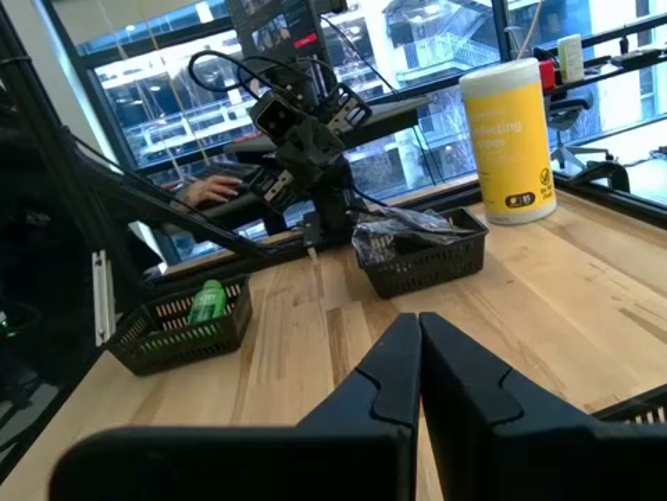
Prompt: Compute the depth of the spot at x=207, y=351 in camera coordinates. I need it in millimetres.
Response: About 536mm

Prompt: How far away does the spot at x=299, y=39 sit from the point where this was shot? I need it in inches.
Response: About 47.2in

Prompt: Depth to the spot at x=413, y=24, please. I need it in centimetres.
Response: About 354.3cm

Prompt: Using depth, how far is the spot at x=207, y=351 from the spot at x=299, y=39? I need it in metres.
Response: About 0.946m

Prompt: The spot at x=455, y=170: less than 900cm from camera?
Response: Yes

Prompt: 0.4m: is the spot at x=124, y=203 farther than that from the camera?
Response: Yes

